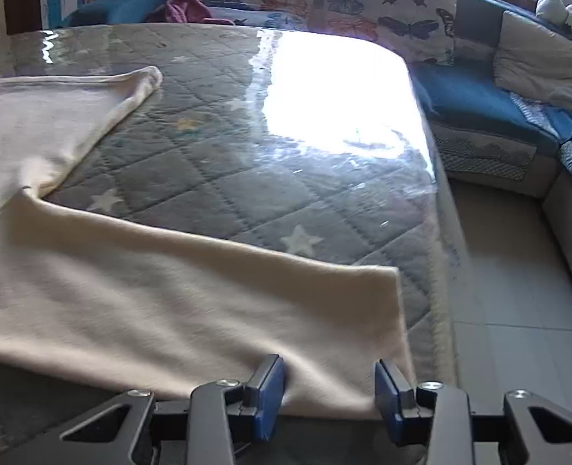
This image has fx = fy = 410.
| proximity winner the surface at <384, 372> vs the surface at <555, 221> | The surface at <384, 372>. |
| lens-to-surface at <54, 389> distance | 150 millimeters. |
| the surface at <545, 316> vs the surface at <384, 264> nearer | The surface at <384, 264>. |
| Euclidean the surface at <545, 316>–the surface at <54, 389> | 1279 millimeters. |
